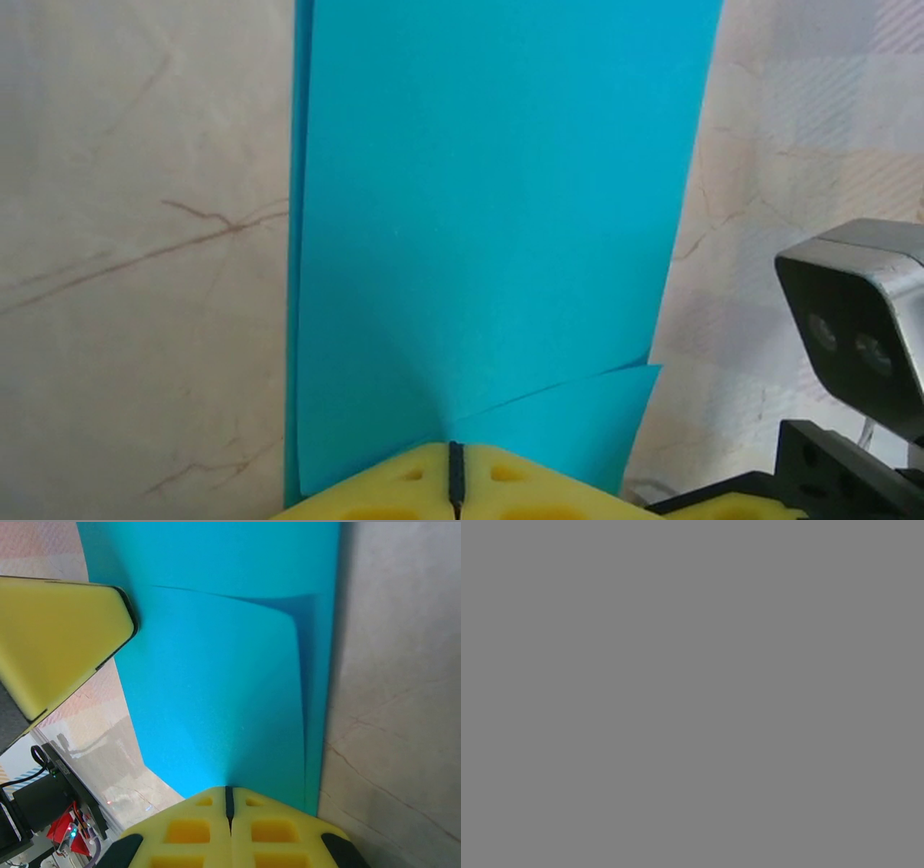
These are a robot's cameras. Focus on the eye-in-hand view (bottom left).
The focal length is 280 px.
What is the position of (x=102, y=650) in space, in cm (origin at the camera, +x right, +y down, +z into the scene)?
(-3.7, -1.3, 8.2)

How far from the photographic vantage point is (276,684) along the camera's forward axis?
0.060 metres

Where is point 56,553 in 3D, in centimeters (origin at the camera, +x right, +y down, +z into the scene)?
(-7.2, -6.0, 11.9)

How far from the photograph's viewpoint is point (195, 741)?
0.316ft

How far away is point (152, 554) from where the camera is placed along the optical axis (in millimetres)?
72

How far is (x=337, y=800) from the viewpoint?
63mm

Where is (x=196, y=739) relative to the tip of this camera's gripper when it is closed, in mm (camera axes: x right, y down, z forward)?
(-12, -21, 3)

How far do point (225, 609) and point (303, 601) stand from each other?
0.74 inches

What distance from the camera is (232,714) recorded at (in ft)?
0.248

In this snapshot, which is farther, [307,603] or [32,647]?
[32,647]

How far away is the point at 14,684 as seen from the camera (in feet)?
0.229

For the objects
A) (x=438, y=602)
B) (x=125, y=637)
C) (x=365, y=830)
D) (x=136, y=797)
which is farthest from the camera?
(x=136, y=797)

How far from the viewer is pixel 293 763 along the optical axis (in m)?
0.067

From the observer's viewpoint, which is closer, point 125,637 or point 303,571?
point 303,571

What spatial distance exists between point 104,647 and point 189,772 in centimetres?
5.6

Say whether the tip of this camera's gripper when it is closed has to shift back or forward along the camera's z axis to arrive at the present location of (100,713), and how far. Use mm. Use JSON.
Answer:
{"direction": "forward", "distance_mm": 76}

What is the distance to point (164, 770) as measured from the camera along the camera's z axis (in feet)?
0.427

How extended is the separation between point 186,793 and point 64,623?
8.2 centimetres

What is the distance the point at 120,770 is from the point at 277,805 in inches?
5.69

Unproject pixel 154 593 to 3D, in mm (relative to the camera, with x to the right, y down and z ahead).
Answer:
(-20, -28, 78)

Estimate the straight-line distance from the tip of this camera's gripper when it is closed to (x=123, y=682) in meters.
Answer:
0.067

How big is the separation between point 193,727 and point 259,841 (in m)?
0.040

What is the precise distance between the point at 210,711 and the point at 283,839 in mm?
39

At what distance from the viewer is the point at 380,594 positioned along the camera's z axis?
0.041 m

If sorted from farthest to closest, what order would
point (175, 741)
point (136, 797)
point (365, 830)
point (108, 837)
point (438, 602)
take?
point (108, 837) → point (136, 797) → point (175, 741) → point (365, 830) → point (438, 602)

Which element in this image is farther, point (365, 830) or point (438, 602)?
point (365, 830)

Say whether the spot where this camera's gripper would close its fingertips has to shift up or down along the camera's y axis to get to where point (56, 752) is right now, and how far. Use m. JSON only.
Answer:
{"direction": "down", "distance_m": 0.051}
